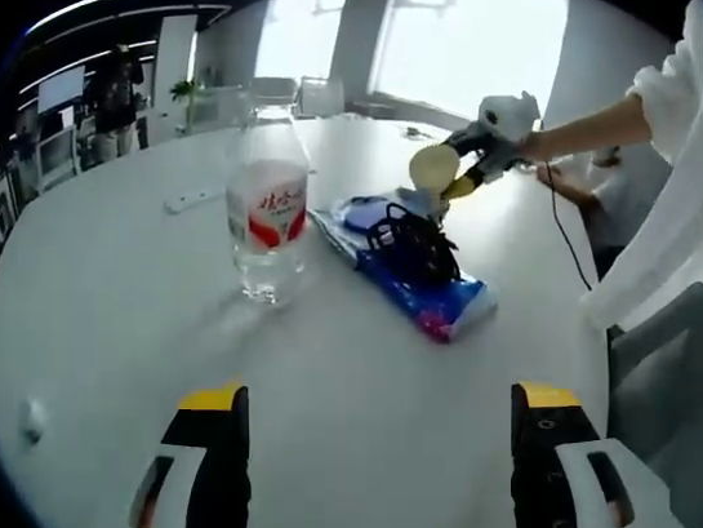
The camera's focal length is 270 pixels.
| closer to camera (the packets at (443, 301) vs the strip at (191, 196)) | The packets. |
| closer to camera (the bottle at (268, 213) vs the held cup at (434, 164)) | The bottle. |
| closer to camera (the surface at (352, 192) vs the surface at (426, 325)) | The surface at (426, 325). |
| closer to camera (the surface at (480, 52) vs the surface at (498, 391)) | The surface at (498, 391). |
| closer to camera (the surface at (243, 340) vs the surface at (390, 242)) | The surface at (243, 340). |
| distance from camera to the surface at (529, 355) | 0.211m. |
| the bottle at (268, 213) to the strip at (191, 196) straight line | 0.302m. |
